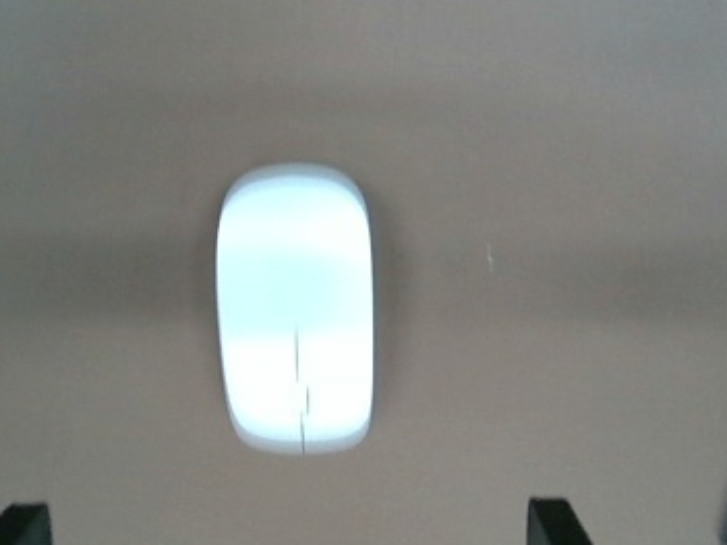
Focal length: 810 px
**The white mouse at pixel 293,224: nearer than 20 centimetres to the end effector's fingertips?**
yes

